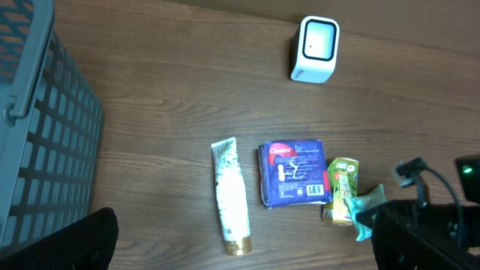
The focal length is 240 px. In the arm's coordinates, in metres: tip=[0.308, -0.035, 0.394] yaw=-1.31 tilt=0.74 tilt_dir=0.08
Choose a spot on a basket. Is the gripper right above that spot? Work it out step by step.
Basket: at (50, 108)
Going straight down, the gripper lands at: (205, 206)
Gap right in the image: about -0.192 m
Gap up in the image: about 0.110 m
Image right, in the arm's axes = (cos(yaw), sin(yaw)) = (cos(-1.31), sin(-1.31)) = (0.258, -0.966)
Image up, in the arm's axes = (-sin(yaw), cos(yaw)) = (0.966, 0.258)
Move = gap right * image right + gap up * image up = -0.192 * (0.258, -0.966) + 0.110 * (0.966, 0.258) = (0.057, 0.214) m
Target = tip + move = (0.308, -0.035) + (0.057, 0.214) = (0.365, 0.179) m
Distance to move = sqrt(0.057^2 + 0.214^2) = 0.221 m
Lined up (within 0.02 m)? 0.221 >= 0.02, so no
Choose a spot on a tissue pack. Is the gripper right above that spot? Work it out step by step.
Tissue pack: at (294, 184)
Going straight down, the gripper lands at: (205, 206)
Gap right in the image: about 0.160 m
Gap up in the image: about 0.042 m
Image right, in the arm's axes = (cos(yaw), sin(yaw)) = (cos(-1.31), sin(-1.31)) = (0.258, -0.966)
Image up, in the arm's axes = (-sin(yaw), cos(yaw)) = (0.966, 0.258)
Move = gap right * image right + gap up * image up = 0.160 * (0.258, -0.966) + 0.042 * (0.966, 0.258) = (0.082, -0.144) m
Target = tip + move = (0.308, -0.035) + (0.082, -0.144) = (0.390, -0.179) m
Distance to move = sqrt(0.082^2 + (-0.144)^2) = 0.166 m
Lined up (within 0.02 m)? 0.166 >= 0.02, so no
